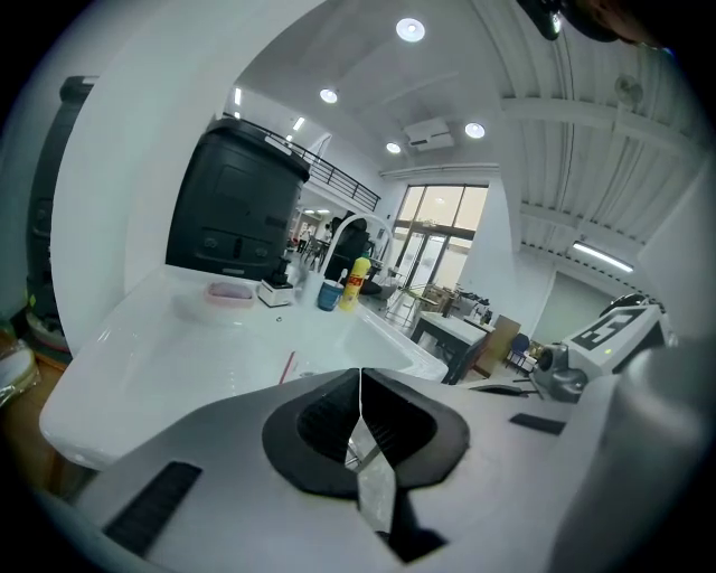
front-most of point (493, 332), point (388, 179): point (493, 332)
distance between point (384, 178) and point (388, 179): 0.20 m
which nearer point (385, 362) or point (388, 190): point (385, 362)
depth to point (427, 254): 5.43 m
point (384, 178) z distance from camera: 6.42 m
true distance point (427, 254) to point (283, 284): 5.70 m
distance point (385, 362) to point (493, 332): 4.45 m
